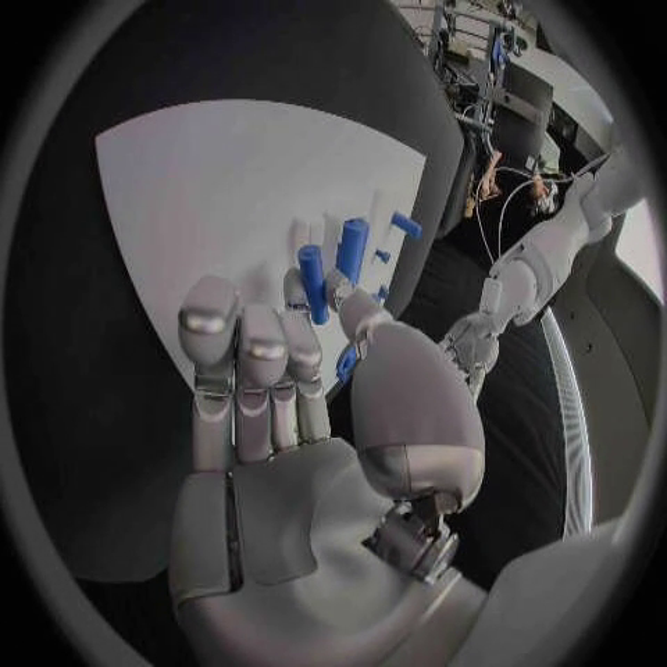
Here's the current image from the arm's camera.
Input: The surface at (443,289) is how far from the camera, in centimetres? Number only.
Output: 149.4
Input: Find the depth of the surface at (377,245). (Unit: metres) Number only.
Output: 0.256
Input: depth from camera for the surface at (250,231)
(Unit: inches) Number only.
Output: 4.5
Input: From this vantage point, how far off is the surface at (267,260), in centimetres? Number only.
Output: 13.8
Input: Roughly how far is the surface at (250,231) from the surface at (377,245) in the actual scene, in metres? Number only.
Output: 0.193
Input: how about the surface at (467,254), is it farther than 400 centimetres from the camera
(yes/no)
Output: no
